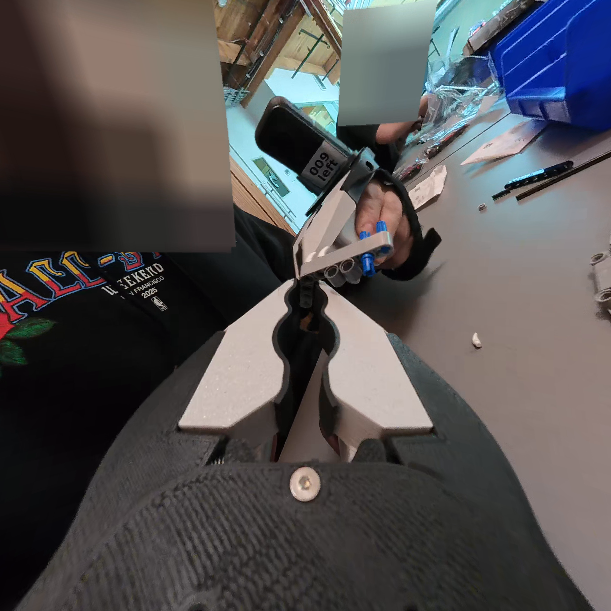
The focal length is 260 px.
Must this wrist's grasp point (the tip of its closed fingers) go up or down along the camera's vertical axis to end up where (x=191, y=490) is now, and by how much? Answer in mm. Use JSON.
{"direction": "down", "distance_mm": 49}

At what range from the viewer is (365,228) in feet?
0.60

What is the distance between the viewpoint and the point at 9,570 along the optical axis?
15.0 centimetres

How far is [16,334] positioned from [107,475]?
207mm

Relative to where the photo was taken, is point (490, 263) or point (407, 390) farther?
point (490, 263)

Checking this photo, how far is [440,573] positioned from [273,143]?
0.27m

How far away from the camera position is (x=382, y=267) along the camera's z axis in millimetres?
241

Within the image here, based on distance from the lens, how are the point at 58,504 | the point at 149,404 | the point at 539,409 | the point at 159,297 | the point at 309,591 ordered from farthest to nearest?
the point at 159,297, the point at 58,504, the point at 539,409, the point at 149,404, the point at 309,591

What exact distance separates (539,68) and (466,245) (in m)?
0.33

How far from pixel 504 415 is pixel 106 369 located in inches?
10.43

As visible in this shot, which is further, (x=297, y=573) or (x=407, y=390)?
(x=407, y=390)

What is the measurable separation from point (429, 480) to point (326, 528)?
2.2 cm

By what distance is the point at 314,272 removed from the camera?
13.1 cm

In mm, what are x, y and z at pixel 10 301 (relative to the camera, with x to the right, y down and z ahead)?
(-215, -3, 187)

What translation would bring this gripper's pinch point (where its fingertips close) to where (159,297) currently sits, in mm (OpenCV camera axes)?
(-142, 6, 96)

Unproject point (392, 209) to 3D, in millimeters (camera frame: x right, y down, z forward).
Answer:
(71, -77, 207)

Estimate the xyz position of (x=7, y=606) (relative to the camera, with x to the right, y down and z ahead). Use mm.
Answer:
(-173, 174, 149)

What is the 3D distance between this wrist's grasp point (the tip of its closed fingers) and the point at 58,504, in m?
0.21

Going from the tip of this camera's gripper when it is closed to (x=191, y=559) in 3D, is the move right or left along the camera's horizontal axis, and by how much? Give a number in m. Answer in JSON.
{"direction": "left", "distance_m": 0.018}

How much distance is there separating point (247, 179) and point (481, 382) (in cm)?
91.3

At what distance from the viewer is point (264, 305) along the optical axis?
0.359ft

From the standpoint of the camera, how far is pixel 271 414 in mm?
70

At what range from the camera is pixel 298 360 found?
0.28 m

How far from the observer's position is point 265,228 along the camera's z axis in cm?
39.4

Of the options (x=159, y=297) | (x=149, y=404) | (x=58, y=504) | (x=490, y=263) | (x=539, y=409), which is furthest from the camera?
(x=159, y=297)

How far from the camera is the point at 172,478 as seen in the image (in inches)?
2.11
